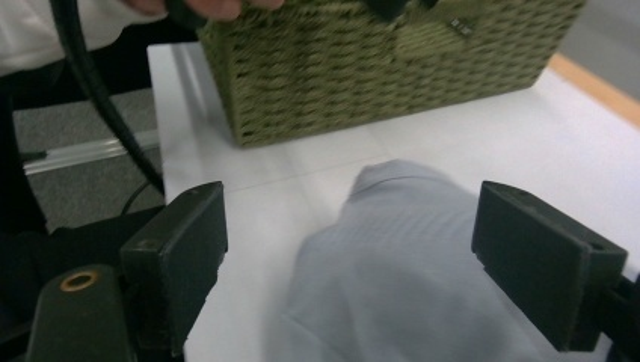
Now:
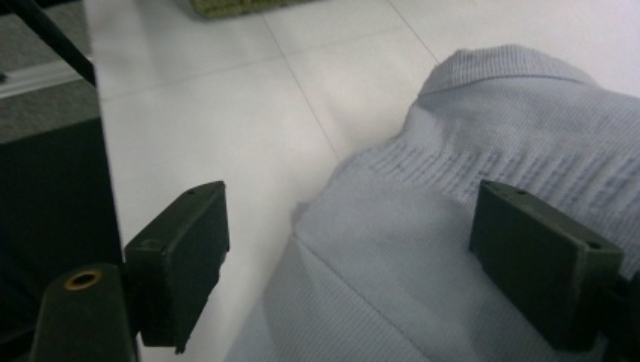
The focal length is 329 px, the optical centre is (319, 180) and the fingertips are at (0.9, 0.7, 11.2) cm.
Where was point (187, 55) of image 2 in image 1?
[228, 174]
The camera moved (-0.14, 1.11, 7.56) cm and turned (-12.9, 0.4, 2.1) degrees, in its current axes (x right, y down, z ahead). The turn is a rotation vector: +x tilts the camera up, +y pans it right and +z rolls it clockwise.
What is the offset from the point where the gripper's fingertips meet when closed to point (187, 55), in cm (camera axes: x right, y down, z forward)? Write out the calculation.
In image 1: (228, 174)
Lens distortion: small
With the camera's turn undone = (228, 174) rotated by (12.9, -0.4, -2.1) degrees = (221, 102)
Parallax in y = 102 - 55 = 47 px
Pixels from centre = 102 - 180 = -78 px
Depth = (focal length * move down - pixels from centre * move ahead) / parallax = (329 * 1.11 - (-78) * 7.56) / 47 = (365.19 - (-589.68)) / 47 = 954.87 / 47 = 20.3 cm
Right of the camera = (x - centre x) * depth / focal length = (187 - 319) * 20.3 / 329 = -8.1 cm
Down from the camera = (y - centre y) * depth / focal length = (55 - 180) * 20.3 / 329 = -7.7 cm
Offset = (right, down, depth) - fingertips = (-8.1, -7.7, 20.3) - (0.9, 0.7, 11.2) = (-9.0, -8.4, 9.1) cm
If I closed now, would that point be between the fingertips? no
